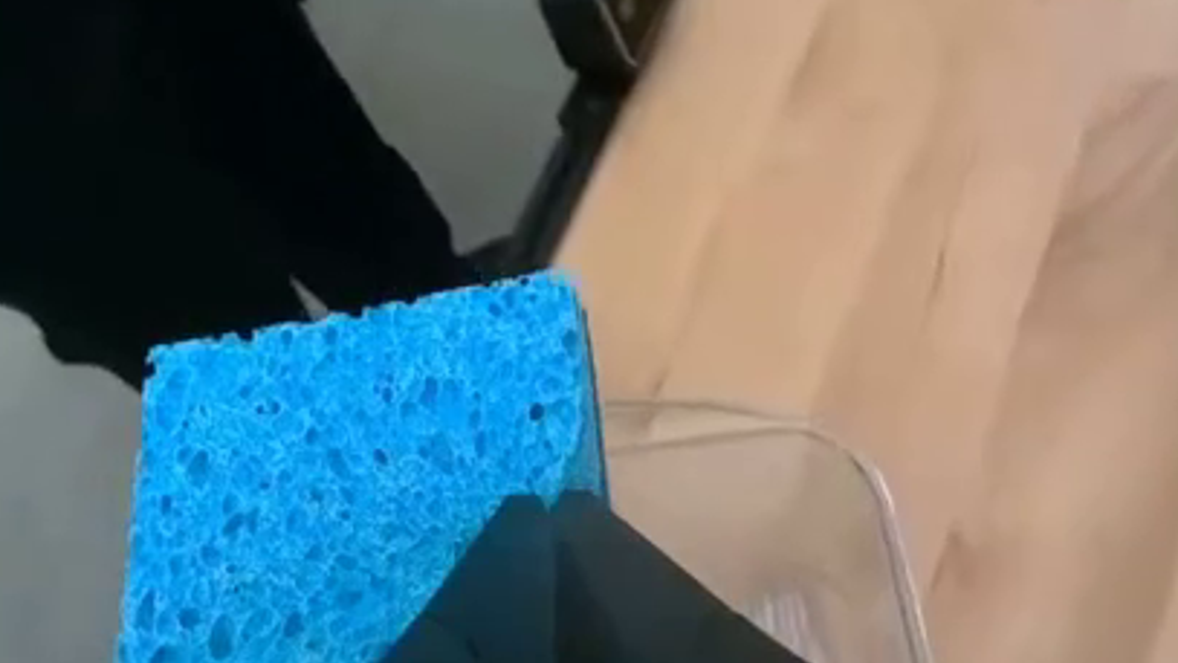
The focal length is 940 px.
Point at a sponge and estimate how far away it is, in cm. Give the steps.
Location: (337, 513)
Edges: (131, 556), (596, 463)
Apparent span = sqrt((596 - 131)^2 + (556 - 463)^2) = 474 px
Actual span ≈ 6.1 cm
Depth = focal length * actual span / apparent span = 940 * 6.1 / 474 = 12.1 cm
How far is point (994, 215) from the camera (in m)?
0.286
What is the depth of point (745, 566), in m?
0.277
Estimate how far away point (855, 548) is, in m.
0.267
